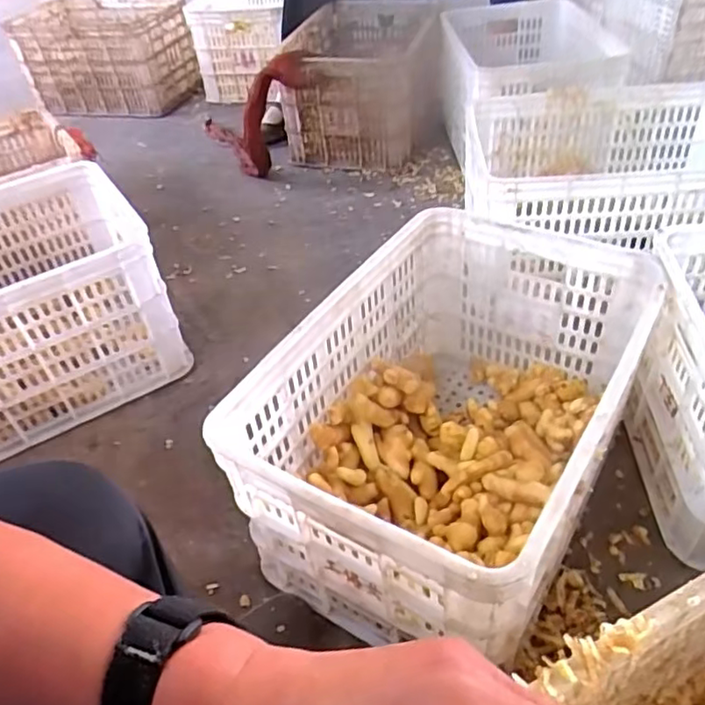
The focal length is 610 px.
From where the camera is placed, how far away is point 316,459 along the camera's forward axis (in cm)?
85.5

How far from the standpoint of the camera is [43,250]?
3.938 ft

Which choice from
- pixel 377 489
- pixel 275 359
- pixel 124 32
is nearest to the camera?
pixel 275 359

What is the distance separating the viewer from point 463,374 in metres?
1.038

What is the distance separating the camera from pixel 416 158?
1.687 meters

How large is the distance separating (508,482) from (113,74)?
72.53 inches

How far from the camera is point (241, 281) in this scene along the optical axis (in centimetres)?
135.3

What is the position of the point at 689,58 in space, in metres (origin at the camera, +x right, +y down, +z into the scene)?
(0.864, -0.753, 1.568)

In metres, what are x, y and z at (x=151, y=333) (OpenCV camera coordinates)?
(-0.343, -0.032, 1.055)

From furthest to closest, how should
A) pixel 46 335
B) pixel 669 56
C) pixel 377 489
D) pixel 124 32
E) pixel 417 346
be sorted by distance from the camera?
pixel 124 32 → pixel 669 56 → pixel 417 346 → pixel 46 335 → pixel 377 489

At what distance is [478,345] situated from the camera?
1051 mm

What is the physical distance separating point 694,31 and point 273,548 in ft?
5.231

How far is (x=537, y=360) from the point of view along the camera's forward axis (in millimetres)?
974

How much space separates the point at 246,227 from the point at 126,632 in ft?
4.400

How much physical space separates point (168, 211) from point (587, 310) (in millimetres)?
1180

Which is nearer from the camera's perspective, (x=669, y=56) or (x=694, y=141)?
(x=694, y=141)

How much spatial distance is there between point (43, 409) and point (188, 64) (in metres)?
1.467

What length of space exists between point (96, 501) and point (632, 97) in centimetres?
120.1

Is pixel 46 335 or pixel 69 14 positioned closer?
pixel 46 335

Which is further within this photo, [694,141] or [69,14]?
[69,14]

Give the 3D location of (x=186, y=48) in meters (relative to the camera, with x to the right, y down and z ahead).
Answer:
(-0.536, -0.980, 2.002)

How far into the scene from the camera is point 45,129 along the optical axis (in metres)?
1.394

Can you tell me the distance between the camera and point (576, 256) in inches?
32.88
